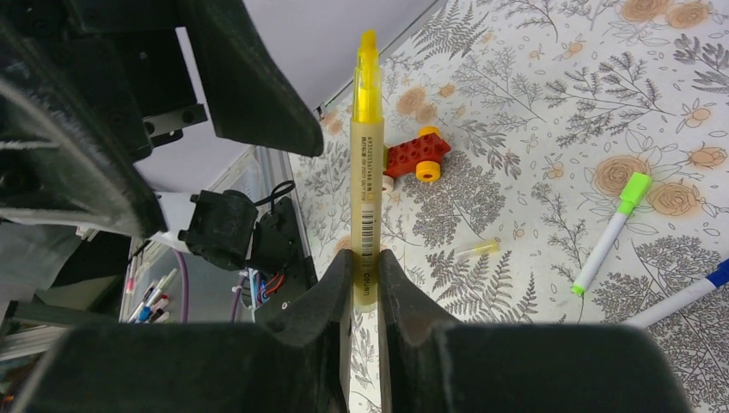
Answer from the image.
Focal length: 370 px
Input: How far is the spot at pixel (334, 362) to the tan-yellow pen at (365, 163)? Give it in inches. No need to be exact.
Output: 3 in
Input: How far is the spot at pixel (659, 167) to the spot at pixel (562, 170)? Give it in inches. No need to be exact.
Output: 3 in
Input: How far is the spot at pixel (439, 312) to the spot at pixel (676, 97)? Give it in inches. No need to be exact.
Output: 14 in
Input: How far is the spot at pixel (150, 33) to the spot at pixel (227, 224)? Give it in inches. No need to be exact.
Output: 12 in
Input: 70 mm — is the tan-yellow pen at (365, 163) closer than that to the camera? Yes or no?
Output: No
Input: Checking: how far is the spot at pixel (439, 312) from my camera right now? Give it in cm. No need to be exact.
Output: 9 cm
